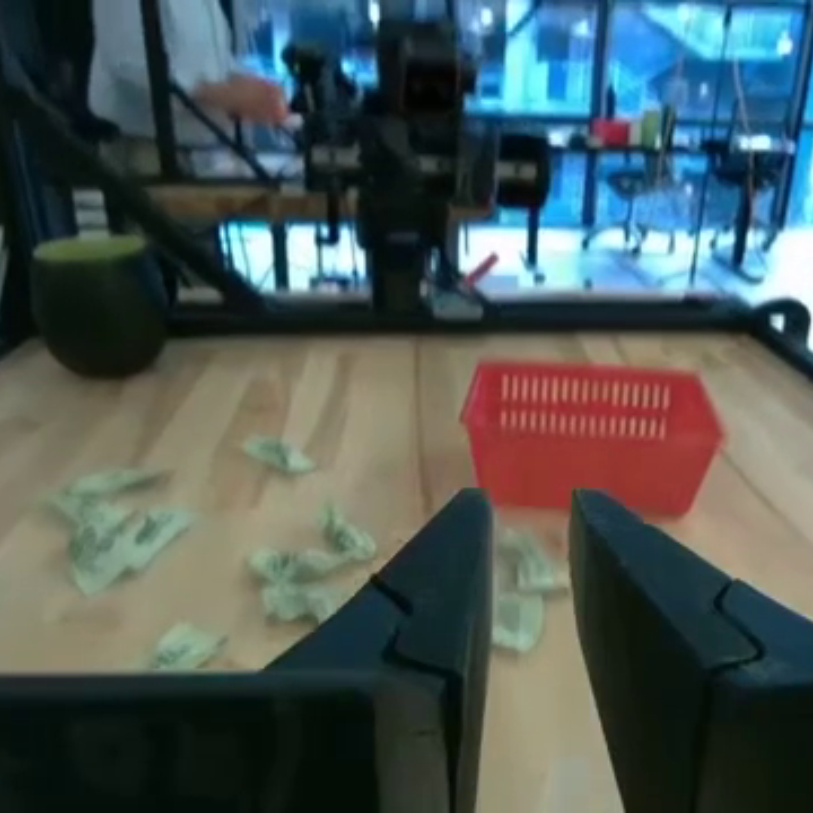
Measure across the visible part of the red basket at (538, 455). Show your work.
Real size ≈ 14.1 cm
Edges: (467, 429), (720, 446)
Size in the image = √((720 − 467)² + (446 − 429)²) = 254 px
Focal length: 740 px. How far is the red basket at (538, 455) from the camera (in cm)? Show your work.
Distance = focal length × real size ÷ size in the image = 740 × 14.1 ÷ 254 = 41.1 cm
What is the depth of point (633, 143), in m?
4.07
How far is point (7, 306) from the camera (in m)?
0.69
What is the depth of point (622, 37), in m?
3.99
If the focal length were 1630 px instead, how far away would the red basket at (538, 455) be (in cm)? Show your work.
Distance = focal length × real size ÷ size in the image = 1630 × 14.1 ÷ 254 = 90.5 cm
